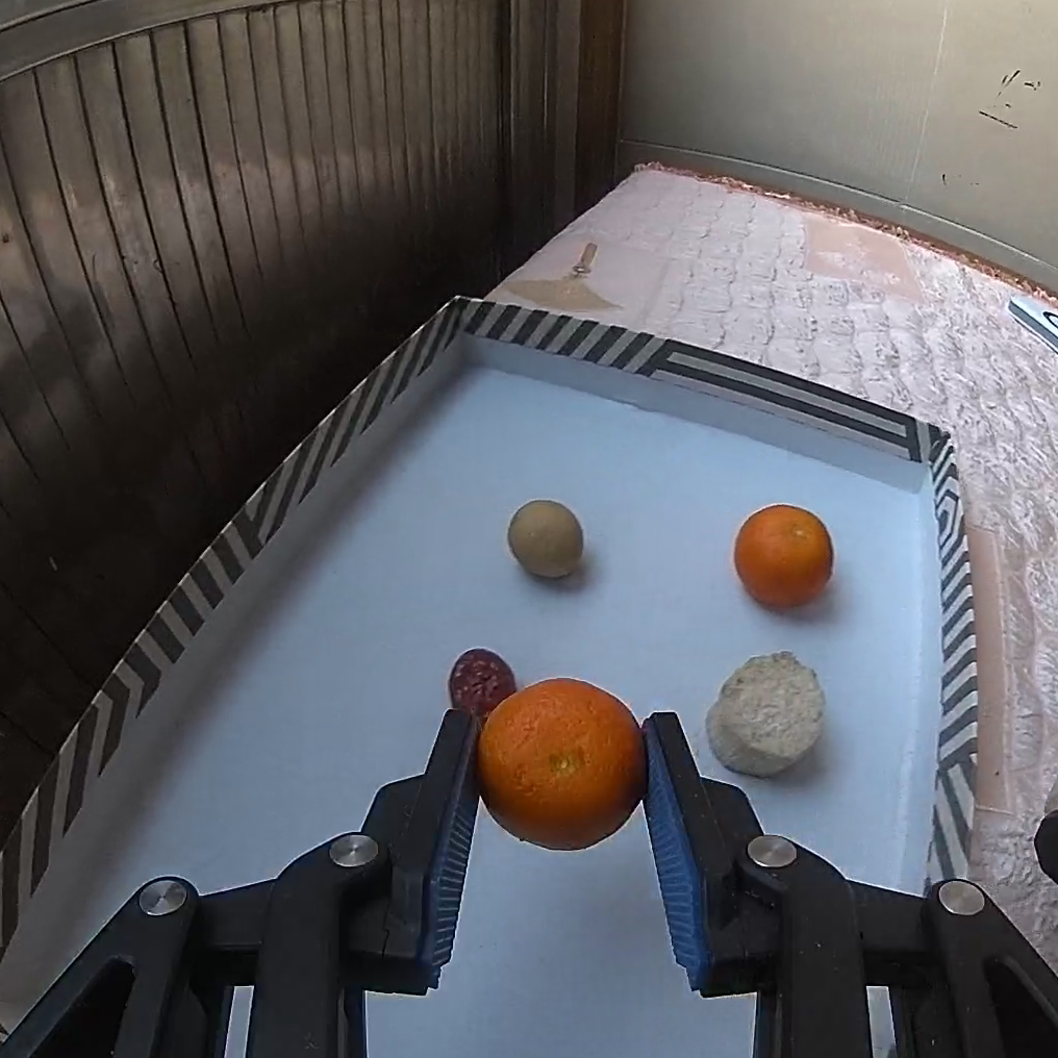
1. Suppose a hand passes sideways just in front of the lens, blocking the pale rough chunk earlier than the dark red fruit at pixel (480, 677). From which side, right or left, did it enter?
right
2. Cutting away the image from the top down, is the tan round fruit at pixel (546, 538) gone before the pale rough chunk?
yes
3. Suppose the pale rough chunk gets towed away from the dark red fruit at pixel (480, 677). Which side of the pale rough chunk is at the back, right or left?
left
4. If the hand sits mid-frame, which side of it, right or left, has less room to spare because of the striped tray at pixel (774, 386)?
right
